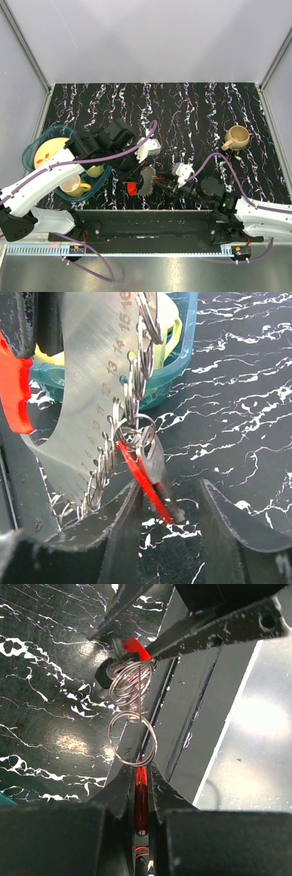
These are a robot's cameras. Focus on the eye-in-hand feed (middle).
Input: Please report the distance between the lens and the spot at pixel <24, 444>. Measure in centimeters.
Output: 38.1 centimeters.
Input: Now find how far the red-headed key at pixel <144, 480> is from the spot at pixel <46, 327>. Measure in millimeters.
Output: 74 millimeters.
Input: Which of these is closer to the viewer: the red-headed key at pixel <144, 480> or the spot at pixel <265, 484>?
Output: The red-headed key at pixel <144, 480>.
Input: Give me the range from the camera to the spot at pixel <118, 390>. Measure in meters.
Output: 0.102 meters.
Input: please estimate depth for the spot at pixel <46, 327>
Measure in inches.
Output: 4.7 inches.
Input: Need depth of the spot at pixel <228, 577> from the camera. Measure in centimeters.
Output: 5.8 centimeters.
